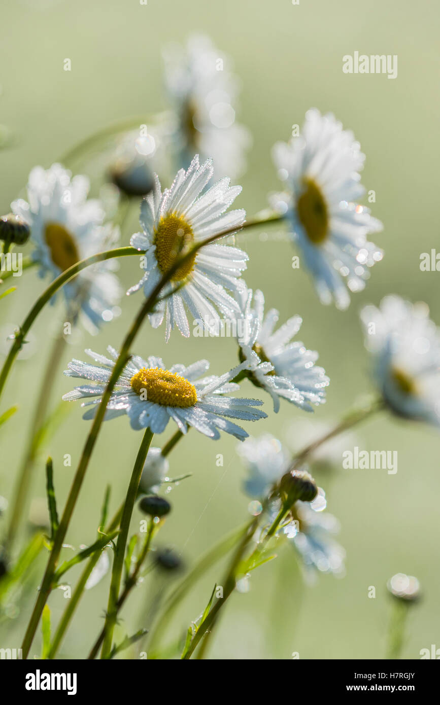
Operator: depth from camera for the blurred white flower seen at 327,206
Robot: 10.3 in
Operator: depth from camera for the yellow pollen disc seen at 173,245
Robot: 9.5 in
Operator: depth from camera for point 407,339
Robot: 14.7 in
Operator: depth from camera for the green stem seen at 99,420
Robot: 8.5 in
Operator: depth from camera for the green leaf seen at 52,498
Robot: 9.2 in
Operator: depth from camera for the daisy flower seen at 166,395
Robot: 9.3 in
